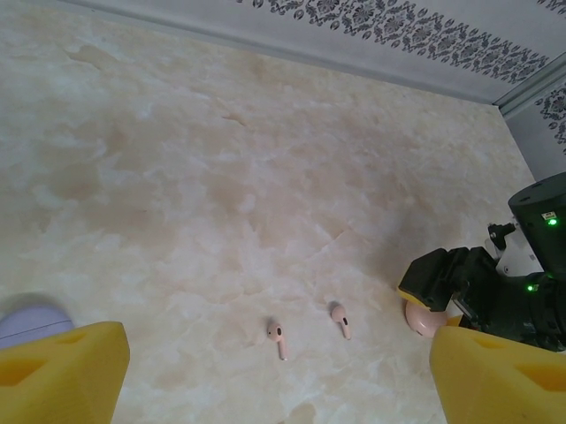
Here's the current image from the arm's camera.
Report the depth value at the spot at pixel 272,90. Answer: About 44.0 cm.
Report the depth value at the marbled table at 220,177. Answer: About 35.6 cm.
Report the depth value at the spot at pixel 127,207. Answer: About 30.3 cm.
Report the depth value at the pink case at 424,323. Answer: About 37.2 cm.
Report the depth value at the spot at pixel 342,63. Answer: About 55.1 cm.
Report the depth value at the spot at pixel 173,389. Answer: About 26.2 cm.
